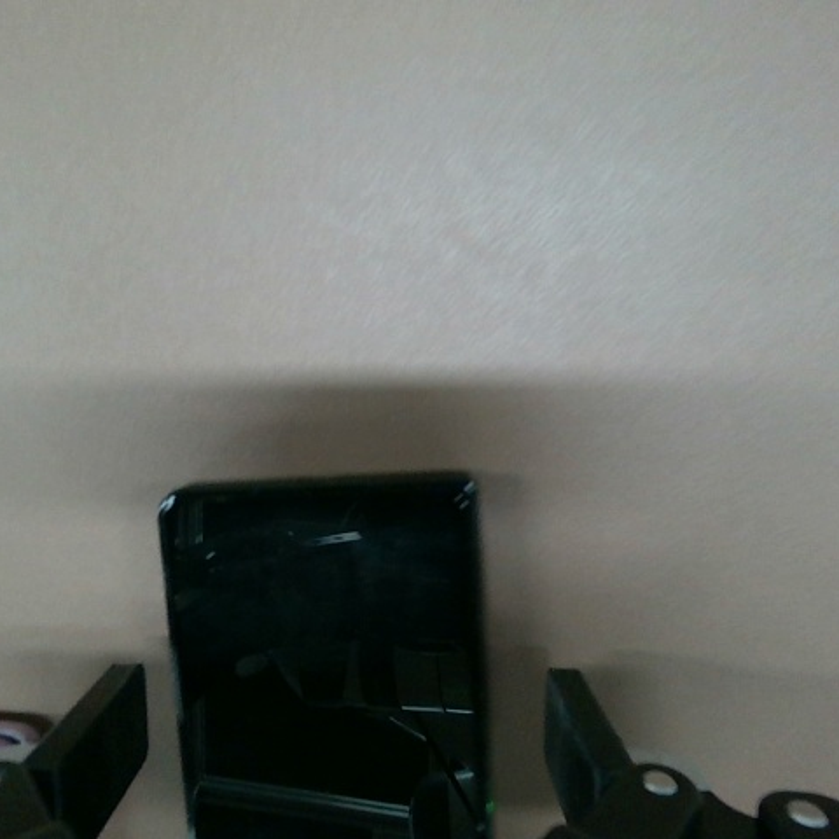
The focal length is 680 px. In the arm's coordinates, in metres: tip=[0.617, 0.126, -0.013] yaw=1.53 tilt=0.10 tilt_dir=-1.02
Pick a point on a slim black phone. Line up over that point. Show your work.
Slim black phone: pixel (327, 656)
Where the gripper would land: (347, 683)
Offset right in the picture ≈ -0.002 m
Offset up in the picture ≈ 0.014 m
Picture right, in the arm's axes = (cos(yaw), sin(yaw)) = (cos(1.53), sin(1.53)) = (0.041, 0.999)
Picture up, in the arm's axes = (-sin(yaw), cos(yaw)) = (-0.999, 0.041)
Move = offset right * picture right + offset up * picture up = -0.002 * (0.041, 0.999) + 0.014 * (-0.999, 0.041) = (-0.014, -0.001) m
New position = tip + move = (0.617, 0.126) + (-0.014, -0.001) = (0.603, 0.125) m
Length of the move = sqrt((-0.014)^2 + (-0.001)^2) = 0.014 m
Lined up already (within 0.02 m)? 0.014 < 0.02, so yes
